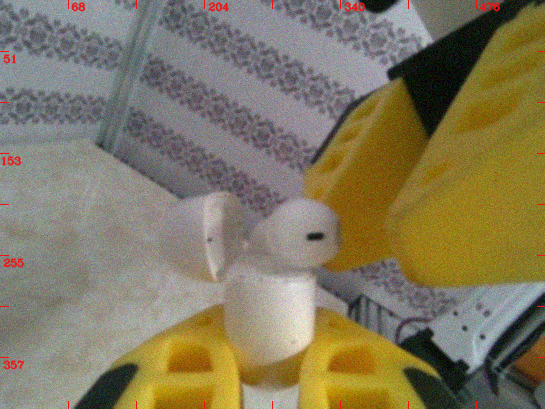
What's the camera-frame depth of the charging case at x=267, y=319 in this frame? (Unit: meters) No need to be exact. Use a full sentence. The charging case at x=267, y=319 has a depth from the camera of 0.07 m.
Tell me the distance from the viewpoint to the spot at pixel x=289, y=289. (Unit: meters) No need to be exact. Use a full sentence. The depth of the spot at pixel x=289, y=289 is 0.07 m.
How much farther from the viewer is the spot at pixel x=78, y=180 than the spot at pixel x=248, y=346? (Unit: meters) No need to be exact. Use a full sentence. The spot at pixel x=78, y=180 is farther from the camera than the spot at pixel x=248, y=346 by 0.56 m.
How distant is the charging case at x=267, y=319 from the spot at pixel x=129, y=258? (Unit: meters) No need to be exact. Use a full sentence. The Euclidean distance from the spot at pixel x=129, y=258 to the charging case at x=267, y=319 measures 0.49 m.
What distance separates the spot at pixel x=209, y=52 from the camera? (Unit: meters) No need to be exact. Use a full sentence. Relative to the camera, the spot at pixel x=209, y=52 sits at a depth of 0.73 m.
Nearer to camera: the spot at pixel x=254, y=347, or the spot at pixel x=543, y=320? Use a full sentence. Between the spot at pixel x=254, y=347 and the spot at pixel x=543, y=320, the one more in the foreground is the spot at pixel x=254, y=347.
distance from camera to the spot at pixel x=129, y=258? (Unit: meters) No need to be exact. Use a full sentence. The photo places the spot at pixel x=129, y=258 at a depth of 0.51 m.
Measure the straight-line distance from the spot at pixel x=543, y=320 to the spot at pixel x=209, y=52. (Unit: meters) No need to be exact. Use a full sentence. In the real scene, the spot at pixel x=543, y=320 and the spot at pixel x=209, y=52 are separated by 0.85 m, point to point.
